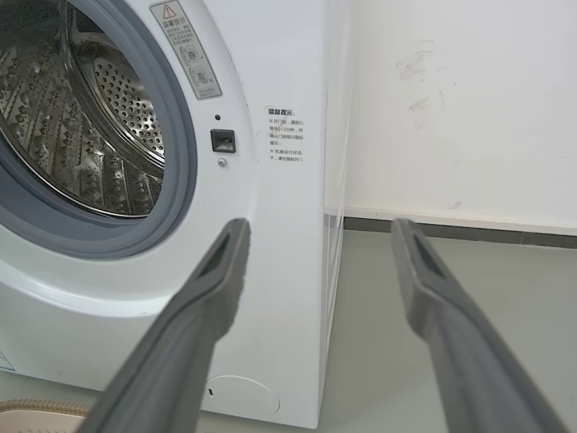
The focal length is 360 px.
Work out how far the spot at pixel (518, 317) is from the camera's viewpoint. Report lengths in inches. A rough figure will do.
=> 29in, roughly.
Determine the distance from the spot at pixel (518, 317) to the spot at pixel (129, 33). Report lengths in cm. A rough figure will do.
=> approx 85cm
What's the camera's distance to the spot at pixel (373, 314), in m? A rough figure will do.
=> Somewhere near 0.78m.
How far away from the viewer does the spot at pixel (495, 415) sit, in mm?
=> About 58mm.
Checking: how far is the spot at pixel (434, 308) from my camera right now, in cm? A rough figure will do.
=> Roughly 8cm.
